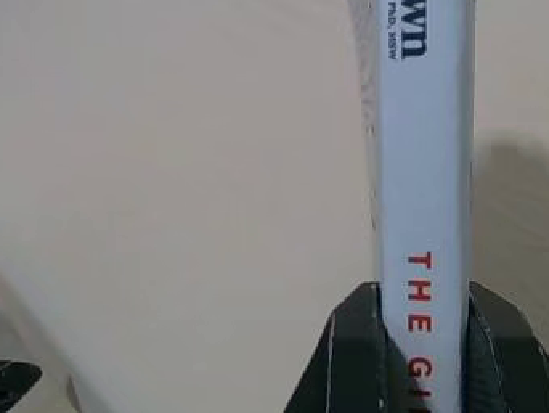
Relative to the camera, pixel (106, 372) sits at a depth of 13 in.
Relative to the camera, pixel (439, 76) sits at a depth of 3 in.
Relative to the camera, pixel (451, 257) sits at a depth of 3 in.
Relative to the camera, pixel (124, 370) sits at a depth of 13 in.
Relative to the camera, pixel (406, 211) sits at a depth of 3 in.
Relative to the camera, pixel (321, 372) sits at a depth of 3 in.
